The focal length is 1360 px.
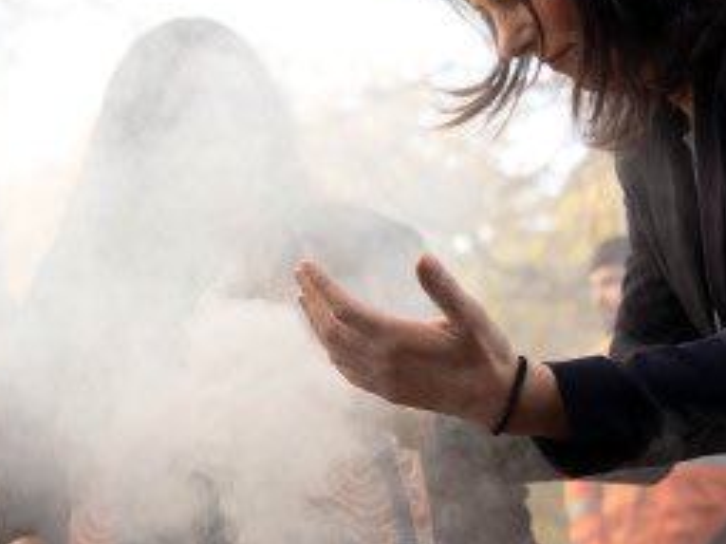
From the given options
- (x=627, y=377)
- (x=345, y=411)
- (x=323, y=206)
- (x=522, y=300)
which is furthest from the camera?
(x=522, y=300)

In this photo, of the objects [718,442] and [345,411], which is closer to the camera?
[718,442]

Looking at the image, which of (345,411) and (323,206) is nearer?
(345,411)

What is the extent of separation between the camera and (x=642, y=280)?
2.69 metres

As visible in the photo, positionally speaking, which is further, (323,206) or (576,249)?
(576,249)

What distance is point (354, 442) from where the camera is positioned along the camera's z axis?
3.21 metres

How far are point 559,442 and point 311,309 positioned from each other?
391 millimetres

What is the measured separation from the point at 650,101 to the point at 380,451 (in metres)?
1.26

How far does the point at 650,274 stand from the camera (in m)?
2.68

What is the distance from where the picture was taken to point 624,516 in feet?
23.8

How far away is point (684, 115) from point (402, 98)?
798cm

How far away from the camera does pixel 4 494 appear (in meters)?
3.39

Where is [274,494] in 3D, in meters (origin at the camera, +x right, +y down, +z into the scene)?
(-0.20, 0.51, 3.11)

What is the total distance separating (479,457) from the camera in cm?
275

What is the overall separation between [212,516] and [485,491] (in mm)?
725

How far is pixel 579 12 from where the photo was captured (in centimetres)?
220

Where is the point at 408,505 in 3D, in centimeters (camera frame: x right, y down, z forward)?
(11, 55, 323)

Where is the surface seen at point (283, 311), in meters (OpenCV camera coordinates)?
(-0.20, 0.10, 3.45)

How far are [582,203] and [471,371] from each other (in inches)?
379

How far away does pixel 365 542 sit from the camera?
312 cm

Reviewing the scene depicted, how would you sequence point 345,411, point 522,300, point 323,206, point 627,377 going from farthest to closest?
1. point 522,300
2. point 323,206
3. point 345,411
4. point 627,377

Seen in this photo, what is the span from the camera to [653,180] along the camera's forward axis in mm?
2453

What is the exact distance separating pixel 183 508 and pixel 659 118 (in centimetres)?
145
